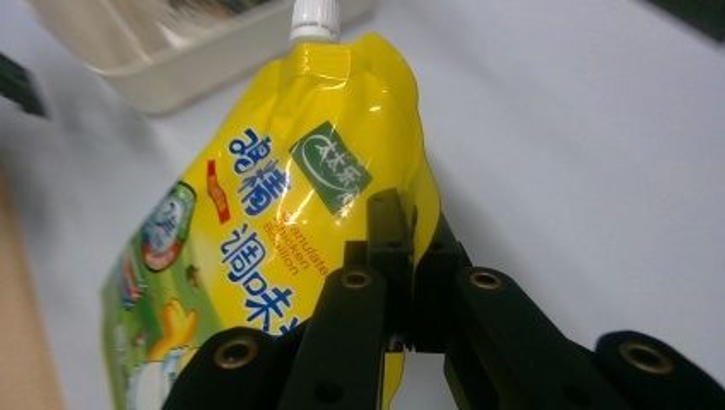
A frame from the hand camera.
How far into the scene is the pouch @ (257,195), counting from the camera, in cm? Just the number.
13.1
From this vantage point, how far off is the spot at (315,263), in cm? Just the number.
11.0
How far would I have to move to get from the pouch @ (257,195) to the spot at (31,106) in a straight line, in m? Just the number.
0.154
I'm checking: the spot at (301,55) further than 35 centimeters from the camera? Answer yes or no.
No
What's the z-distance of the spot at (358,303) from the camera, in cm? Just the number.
6.6
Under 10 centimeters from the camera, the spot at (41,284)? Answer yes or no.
No
